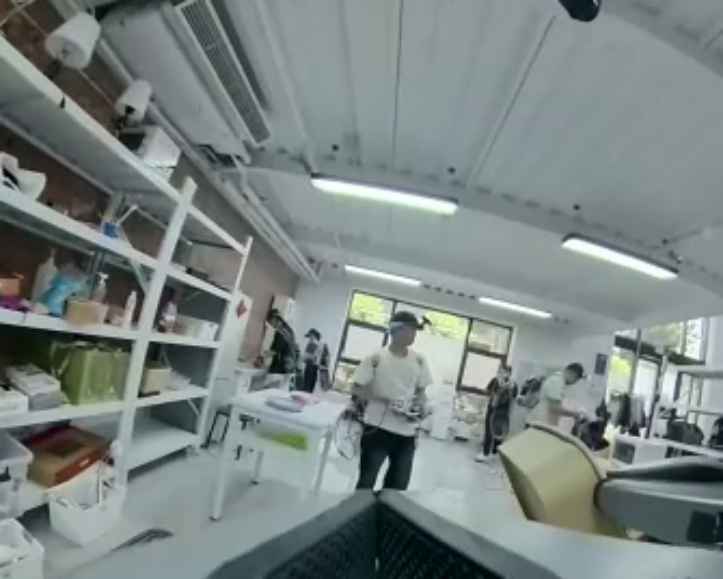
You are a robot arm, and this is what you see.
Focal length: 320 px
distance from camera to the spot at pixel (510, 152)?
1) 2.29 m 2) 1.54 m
1
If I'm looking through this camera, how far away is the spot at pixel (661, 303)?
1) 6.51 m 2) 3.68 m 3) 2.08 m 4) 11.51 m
2
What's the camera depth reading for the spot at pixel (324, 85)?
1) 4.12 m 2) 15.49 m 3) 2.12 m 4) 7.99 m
3
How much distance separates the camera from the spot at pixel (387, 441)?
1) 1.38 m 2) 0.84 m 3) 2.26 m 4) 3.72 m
3
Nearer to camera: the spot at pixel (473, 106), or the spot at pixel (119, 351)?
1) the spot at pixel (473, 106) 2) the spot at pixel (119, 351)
2
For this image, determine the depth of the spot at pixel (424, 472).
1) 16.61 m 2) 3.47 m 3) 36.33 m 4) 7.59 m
2
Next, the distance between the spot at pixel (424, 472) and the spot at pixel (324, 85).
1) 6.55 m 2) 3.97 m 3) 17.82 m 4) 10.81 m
2
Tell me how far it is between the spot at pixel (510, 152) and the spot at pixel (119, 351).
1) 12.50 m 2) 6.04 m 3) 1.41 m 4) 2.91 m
4
